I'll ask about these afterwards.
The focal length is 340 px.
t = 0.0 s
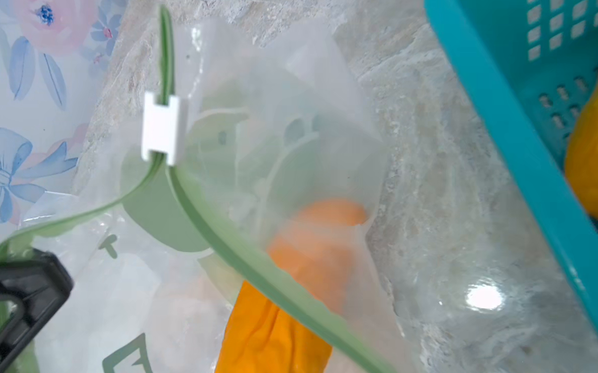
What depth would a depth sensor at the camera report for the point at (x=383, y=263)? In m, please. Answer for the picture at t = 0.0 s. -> 0.268 metres
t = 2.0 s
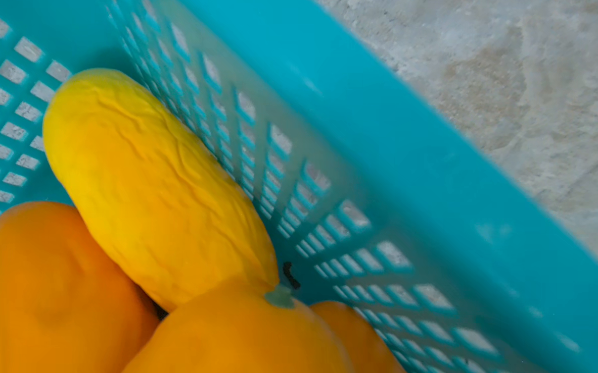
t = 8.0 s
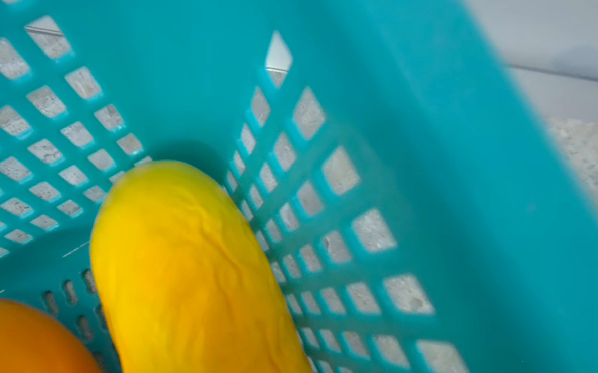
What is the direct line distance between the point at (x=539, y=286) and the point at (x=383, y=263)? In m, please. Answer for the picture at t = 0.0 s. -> 0.091 metres
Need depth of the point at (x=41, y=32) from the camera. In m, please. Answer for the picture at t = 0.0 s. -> 0.511 metres
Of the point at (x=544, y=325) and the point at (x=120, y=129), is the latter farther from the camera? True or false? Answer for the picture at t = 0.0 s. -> true
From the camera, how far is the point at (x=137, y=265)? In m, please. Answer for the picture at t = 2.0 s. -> 0.109 metres
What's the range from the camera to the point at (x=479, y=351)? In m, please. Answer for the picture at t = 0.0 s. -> 0.227 metres
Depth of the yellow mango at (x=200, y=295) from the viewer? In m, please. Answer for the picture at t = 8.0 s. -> 0.085 metres
